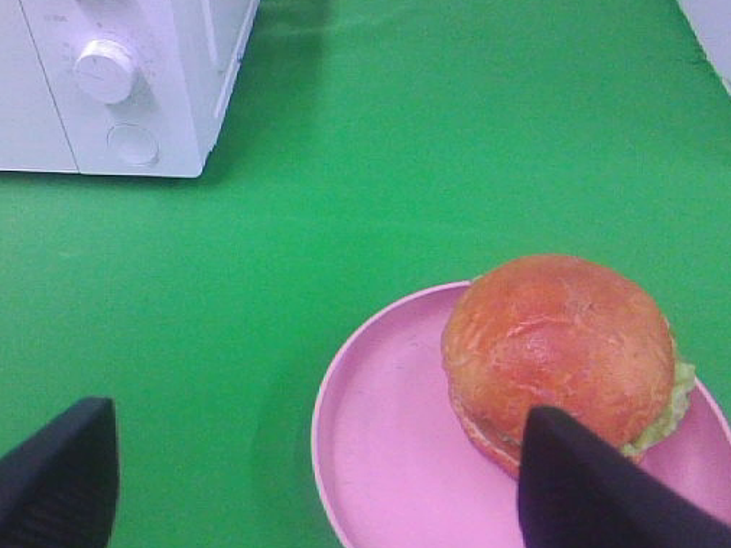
- With zero at the image's left edge, would a horizontal ruler reading at the burger exceed one at the round button at (132, 142)?
- Yes
- If a divider were set up midway between the burger and the round button at (132, 142), which compartment would the burger end up in, from the camera's view: right or left?
- Right
